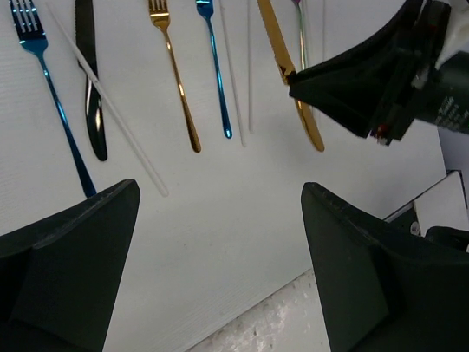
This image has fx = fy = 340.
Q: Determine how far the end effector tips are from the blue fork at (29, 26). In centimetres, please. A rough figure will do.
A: roughly 29 cm
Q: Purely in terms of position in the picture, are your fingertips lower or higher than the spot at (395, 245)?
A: higher
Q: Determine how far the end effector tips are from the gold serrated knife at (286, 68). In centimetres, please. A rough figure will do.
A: roughly 20 cm
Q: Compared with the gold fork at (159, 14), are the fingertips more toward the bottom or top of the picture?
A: bottom
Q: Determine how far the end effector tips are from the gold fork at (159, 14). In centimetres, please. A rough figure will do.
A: roughly 31 cm
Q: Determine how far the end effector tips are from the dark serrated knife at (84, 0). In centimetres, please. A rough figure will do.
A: roughly 31 cm
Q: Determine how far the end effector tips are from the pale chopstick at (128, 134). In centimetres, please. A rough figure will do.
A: roughly 25 cm
